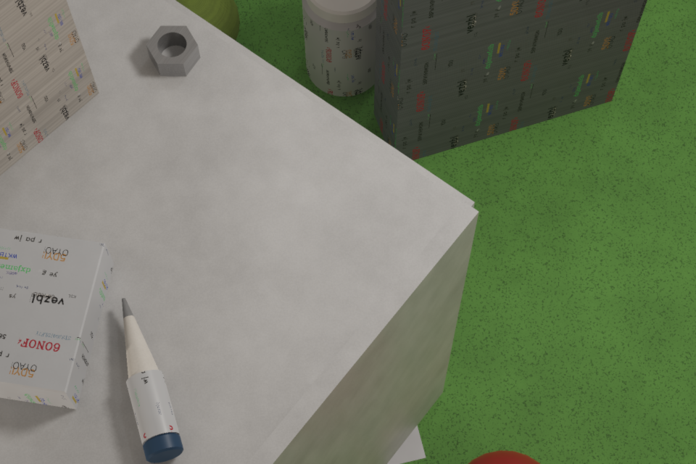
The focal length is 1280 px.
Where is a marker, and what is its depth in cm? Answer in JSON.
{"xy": [149, 396], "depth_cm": 63.3}
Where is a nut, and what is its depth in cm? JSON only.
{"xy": [170, 39], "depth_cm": 73.6}
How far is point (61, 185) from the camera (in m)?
0.704
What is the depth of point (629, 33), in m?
0.998
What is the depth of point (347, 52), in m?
1.030
